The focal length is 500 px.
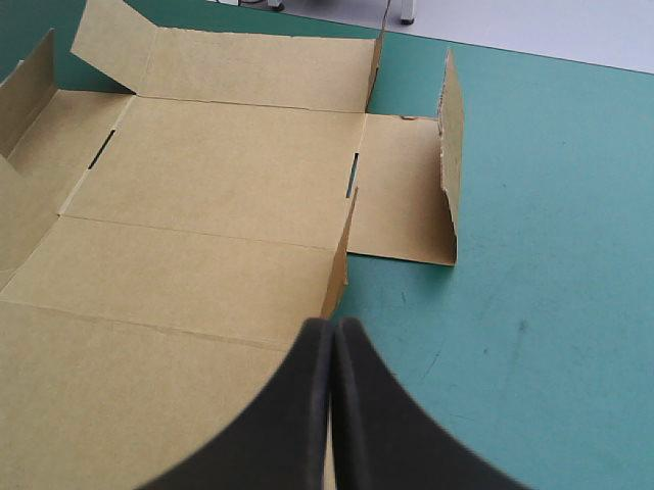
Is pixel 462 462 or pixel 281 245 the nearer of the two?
pixel 462 462

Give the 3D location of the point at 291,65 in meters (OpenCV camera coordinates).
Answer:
(-0.040, -0.182, 0.590)

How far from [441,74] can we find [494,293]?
28.7 centimetres

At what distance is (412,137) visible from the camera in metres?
0.533

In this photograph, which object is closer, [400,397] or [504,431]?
[400,397]

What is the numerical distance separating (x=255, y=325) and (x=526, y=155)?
313mm

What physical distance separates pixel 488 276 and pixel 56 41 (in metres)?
0.624

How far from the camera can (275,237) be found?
46.7 centimetres

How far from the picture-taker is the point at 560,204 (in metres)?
0.470

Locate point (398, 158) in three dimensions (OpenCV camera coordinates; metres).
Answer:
(0.074, -0.064, 0.516)

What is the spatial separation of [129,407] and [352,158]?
30.2cm

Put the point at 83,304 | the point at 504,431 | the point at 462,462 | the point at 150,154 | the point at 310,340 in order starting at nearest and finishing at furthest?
1. the point at 462,462
2. the point at 310,340
3. the point at 504,431
4. the point at 83,304
5. the point at 150,154

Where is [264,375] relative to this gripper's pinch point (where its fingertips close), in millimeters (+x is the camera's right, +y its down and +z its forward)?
(-49, 87, 268)

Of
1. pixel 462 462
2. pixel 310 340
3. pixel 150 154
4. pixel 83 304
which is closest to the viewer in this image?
pixel 462 462

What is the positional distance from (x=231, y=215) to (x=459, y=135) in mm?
236

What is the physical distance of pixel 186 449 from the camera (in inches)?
14.27

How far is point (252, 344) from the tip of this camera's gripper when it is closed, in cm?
29.7

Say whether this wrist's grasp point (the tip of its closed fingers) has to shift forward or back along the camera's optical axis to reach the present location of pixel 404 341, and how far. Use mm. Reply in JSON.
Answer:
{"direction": "forward", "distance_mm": 279}

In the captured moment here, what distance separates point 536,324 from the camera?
1.320ft

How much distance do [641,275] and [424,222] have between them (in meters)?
0.181

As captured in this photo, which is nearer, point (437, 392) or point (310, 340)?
point (310, 340)

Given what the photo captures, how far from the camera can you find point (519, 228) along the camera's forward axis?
18.02 inches

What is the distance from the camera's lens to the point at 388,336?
404mm

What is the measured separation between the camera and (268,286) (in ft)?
1.433

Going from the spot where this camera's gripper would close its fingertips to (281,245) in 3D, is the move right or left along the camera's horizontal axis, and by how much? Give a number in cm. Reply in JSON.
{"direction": "left", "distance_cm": 4.2}

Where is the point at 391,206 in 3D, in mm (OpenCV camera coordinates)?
(63, -14, 480)

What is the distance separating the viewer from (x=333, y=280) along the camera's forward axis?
0.422 metres
